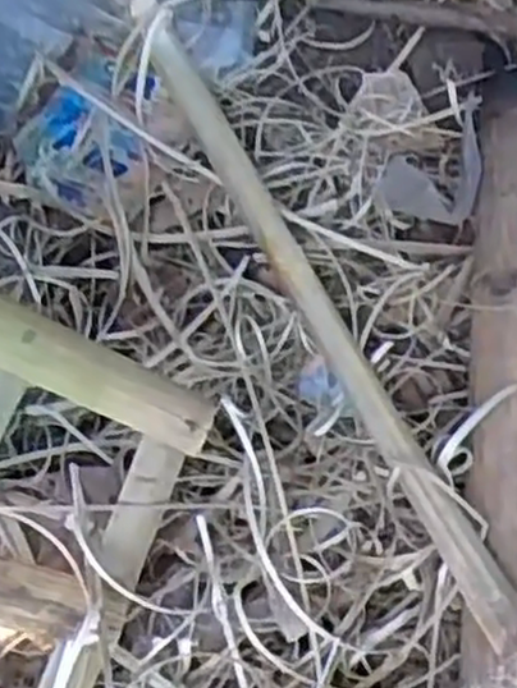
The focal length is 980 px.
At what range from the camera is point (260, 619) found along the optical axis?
0.513 meters

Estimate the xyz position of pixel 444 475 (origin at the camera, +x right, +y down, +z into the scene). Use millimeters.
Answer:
(100, 70, 511)

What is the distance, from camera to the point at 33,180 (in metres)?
0.643

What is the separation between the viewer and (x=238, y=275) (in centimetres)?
59.6

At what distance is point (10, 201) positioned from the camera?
25.43 inches

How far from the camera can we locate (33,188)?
638mm

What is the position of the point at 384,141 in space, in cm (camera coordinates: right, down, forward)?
(8.1, -12.6, 63.4)

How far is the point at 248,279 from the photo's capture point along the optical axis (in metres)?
0.602

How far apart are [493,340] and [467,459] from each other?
68 millimetres

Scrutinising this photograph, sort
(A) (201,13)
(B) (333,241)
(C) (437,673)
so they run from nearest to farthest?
1. (C) (437,673)
2. (B) (333,241)
3. (A) (201,13)

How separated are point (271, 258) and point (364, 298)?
0.060 meters

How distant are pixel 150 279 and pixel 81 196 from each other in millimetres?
68

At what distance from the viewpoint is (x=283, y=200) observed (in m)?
0.628

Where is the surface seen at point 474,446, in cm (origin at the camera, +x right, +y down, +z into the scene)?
(11.8, 5.6, 52.2)

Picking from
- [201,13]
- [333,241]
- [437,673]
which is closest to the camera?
[437,673]

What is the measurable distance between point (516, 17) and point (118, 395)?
0.414 metres

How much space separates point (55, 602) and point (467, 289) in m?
0.298

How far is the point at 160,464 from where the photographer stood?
18.77 inches

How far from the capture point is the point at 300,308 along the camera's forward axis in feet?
1.868

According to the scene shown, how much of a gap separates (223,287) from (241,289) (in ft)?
0.037

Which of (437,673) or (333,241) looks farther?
(333,241)

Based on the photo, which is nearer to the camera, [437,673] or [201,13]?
[437,673]
